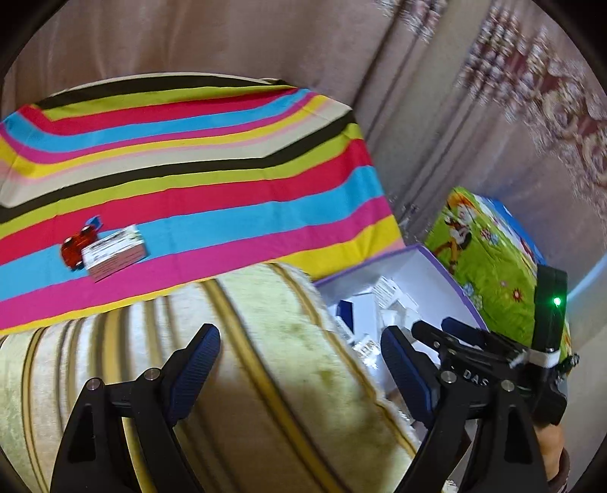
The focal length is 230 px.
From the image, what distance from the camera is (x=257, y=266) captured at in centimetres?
20.9

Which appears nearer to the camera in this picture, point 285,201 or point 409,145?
point 285,201

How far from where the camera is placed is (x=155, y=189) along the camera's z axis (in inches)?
11.49

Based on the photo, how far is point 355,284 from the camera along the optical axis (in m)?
0.379

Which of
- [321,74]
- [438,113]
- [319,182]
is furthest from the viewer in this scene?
[438,113]

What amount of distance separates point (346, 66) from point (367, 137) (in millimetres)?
251

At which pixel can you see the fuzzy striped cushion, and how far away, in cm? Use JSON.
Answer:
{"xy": [242, 371], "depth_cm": 11.7}

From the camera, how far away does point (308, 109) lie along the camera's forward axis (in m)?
0.493

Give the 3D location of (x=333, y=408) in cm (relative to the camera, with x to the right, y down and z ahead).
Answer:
(2.0, 8.3, 11.5)

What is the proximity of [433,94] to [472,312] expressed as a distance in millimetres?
785

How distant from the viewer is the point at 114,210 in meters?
0.242

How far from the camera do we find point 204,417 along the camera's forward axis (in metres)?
0.090

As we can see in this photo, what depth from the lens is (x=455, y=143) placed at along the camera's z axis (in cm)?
70.9

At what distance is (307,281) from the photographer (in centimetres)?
22.8

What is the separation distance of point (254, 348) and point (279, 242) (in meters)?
0.183

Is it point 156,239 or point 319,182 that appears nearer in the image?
point 156,239

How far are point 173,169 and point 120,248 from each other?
0.683 feet

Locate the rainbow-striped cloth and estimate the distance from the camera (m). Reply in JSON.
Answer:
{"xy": [213, 171], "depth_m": 0.362}

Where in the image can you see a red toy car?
(77, 246)

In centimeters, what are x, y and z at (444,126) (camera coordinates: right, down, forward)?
(59.7, -55.6, 70.8)
